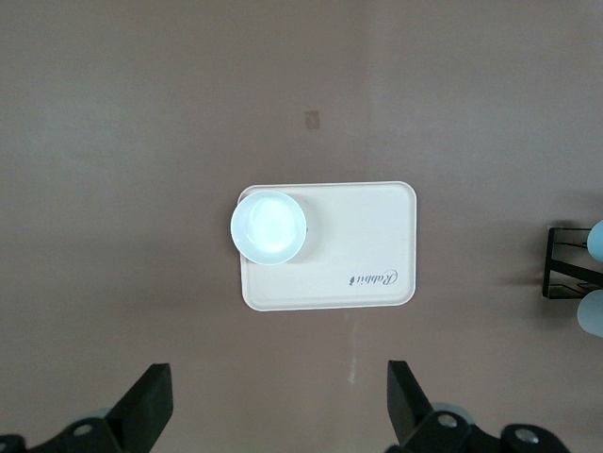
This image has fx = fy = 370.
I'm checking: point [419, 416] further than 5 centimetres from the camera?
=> Yes
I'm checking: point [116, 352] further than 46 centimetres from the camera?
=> Yes
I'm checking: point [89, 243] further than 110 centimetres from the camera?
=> No
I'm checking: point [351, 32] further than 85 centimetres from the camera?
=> No
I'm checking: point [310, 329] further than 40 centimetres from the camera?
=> Yes
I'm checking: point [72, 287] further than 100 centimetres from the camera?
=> No
